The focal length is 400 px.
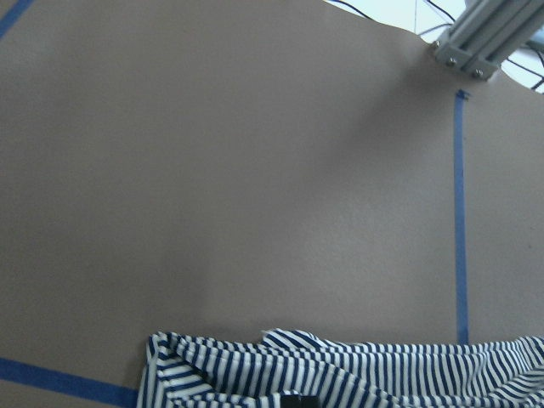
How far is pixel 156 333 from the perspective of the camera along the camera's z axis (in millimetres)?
238

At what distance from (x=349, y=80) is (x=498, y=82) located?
19.3 cm

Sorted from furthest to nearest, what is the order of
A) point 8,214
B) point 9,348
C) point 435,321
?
point 435,321 → point 8,214 → point 9,348

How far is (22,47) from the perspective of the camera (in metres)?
0.294

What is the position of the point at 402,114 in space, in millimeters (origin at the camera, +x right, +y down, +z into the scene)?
(125, -88, 380)

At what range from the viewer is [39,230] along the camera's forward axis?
0.244 meters

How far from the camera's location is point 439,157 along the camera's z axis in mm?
369

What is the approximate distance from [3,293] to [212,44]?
9.83 inches

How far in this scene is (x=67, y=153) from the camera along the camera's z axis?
270 millimetres

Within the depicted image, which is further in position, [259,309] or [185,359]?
[259,309]

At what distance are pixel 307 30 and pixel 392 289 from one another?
261 mm

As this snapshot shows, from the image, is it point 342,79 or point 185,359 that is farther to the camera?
point 342,79

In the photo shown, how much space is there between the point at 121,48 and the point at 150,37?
0.089ft

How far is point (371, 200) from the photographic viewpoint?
1.068ft

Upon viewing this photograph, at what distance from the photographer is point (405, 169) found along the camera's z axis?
1.150ft

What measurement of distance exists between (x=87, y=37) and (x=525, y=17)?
1.266ft

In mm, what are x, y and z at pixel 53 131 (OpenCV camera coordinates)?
(-152, -52, 274)

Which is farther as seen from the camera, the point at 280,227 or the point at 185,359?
the point at 280,227

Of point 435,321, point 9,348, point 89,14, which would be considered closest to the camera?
point 9,348

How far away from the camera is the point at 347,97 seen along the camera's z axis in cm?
36.8

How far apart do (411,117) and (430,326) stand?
19.7cm

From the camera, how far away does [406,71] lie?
16.07 inches

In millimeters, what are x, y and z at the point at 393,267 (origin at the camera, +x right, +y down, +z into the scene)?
(93, 47, 304)
